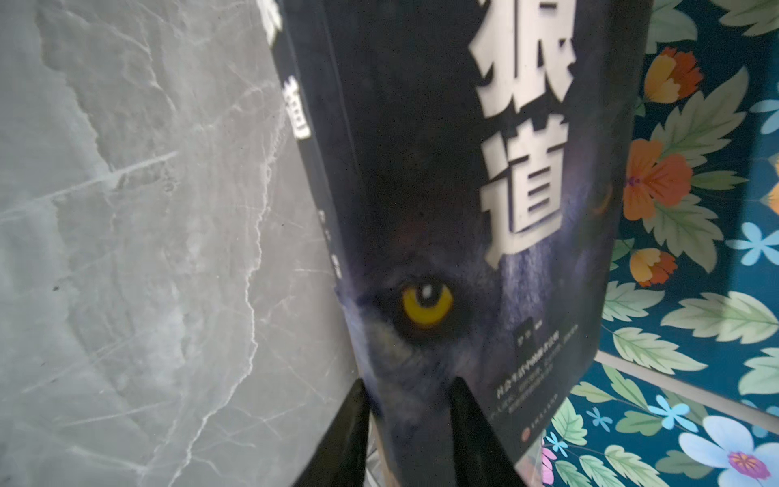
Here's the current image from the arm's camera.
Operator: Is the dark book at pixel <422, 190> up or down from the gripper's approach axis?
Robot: up
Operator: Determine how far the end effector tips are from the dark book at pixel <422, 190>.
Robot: about 6.6 centimeters
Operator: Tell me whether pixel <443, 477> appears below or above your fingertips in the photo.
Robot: below
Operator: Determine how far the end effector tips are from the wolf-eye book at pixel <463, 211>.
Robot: about 6.1 centimeters
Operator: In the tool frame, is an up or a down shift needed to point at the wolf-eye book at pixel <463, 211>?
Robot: up
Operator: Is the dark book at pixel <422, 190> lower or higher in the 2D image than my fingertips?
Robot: higher
